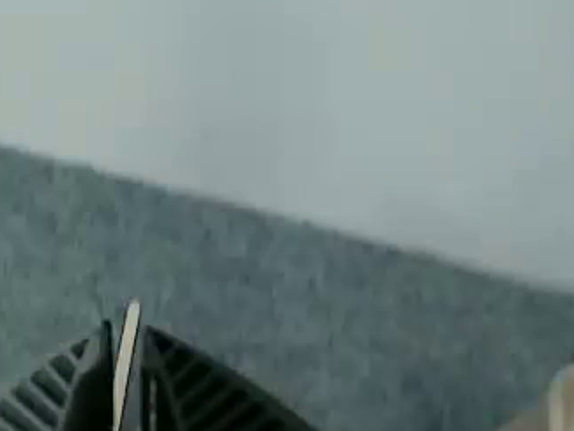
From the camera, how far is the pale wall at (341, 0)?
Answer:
368mm or so.
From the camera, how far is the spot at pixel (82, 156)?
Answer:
415mm or so.
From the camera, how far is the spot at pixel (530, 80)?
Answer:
401mm or so.
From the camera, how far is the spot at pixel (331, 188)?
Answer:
447mm or so.
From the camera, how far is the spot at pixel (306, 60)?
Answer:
392mm or so.
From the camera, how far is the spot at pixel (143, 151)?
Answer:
425mm or so.
